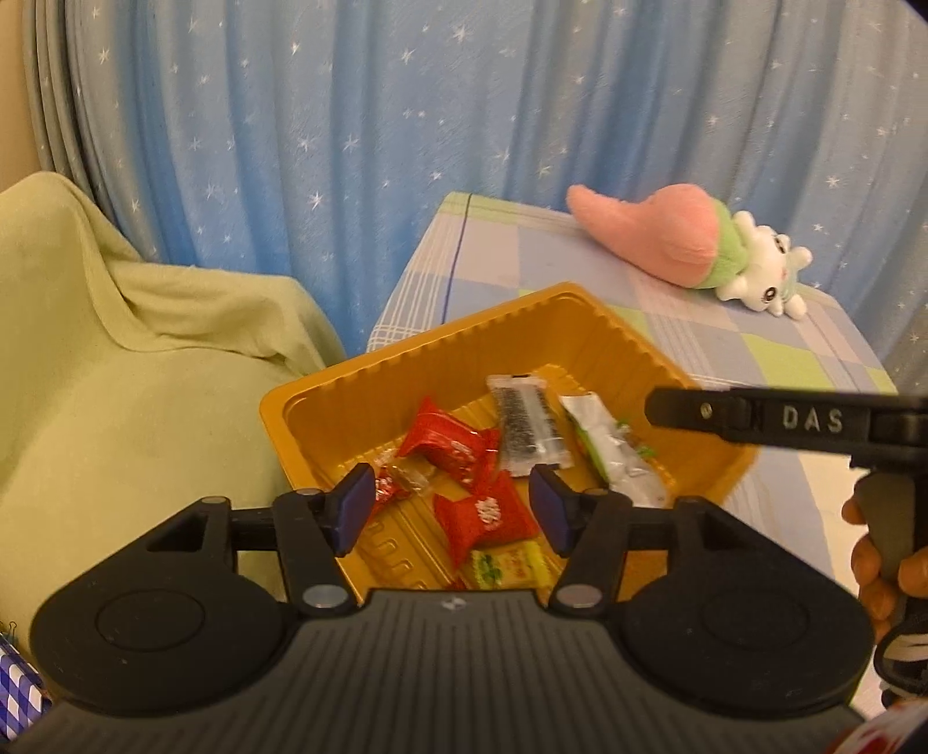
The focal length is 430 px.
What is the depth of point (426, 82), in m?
0.582
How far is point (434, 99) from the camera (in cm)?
60.2
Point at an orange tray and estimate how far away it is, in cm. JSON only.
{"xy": [330, 420], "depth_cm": 26.7}
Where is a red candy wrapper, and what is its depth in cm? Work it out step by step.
Location: (452, 446)
Edges: (412, 425), (494, 465)
Apparent span = √((494 - 412)² + (465 - 425)²) = 91 px
Actual span ≈ 6.1 cm
Depth = focal length × actual span / apparent span = 430 × 6.1 / 91 = 28.8 cm
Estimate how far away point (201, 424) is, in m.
0.692
